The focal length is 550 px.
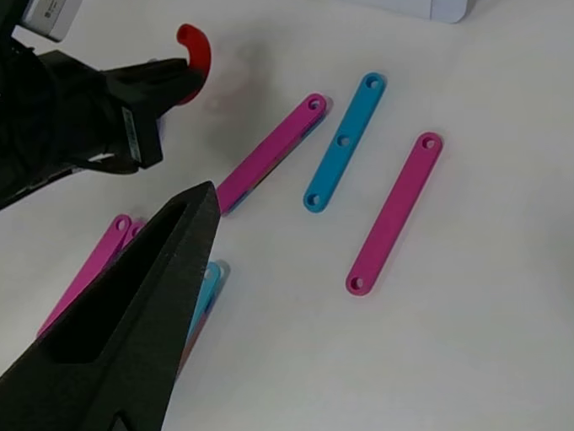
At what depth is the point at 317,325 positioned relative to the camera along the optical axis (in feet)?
1.304

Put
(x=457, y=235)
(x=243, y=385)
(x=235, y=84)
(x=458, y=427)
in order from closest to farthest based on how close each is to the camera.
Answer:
(x=458, y=427) → (x=457, y=235) → (x=243, y=385) → (x=235, y=84)

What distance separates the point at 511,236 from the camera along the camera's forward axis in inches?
13.72

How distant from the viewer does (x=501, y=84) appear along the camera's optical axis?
1.247ft

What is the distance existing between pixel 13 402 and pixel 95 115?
1.048 feet

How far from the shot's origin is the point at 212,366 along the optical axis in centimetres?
42.8

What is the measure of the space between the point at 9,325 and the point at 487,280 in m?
0.425

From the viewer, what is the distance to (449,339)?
1.147 ft

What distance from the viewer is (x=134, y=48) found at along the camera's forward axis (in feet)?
1.864

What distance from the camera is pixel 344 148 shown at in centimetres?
41.9

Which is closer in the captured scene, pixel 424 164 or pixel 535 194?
pixel 535 194

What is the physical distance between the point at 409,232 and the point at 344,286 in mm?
61

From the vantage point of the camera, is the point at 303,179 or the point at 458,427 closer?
the point at 458,427

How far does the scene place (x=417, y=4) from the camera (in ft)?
1.380

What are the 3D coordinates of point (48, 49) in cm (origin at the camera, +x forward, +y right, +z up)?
(62.8, -24.5, 17.4)

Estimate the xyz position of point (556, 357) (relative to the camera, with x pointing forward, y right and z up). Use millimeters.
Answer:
(315, 166, -88)

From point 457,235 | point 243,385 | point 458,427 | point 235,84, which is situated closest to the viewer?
point 458,427

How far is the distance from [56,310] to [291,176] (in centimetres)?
23.9

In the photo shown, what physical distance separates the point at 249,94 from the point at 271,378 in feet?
0.780

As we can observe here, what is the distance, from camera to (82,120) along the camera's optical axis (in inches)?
14.97

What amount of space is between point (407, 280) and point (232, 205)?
0.158 meters

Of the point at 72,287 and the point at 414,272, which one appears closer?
the point at 414,272

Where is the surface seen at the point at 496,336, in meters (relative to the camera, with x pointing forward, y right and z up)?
(0.336, 0.134, -0.079)
